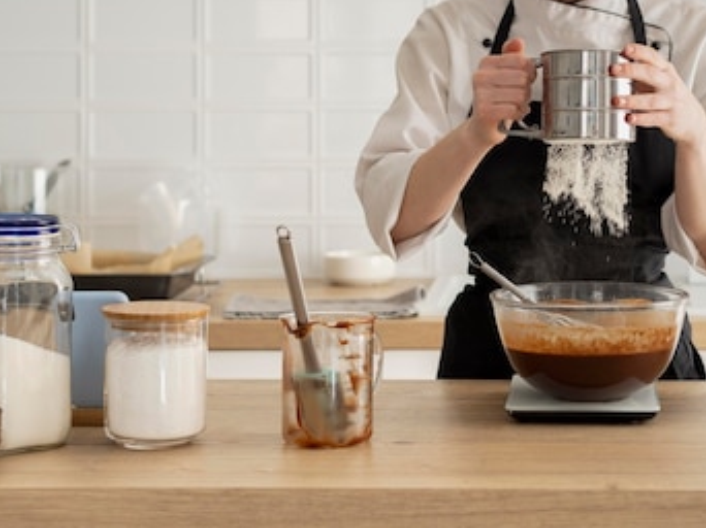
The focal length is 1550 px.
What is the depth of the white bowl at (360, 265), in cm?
324.2
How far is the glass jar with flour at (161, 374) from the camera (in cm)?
154.3
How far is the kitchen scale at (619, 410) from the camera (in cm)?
165.1
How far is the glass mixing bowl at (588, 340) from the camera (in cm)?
165.4
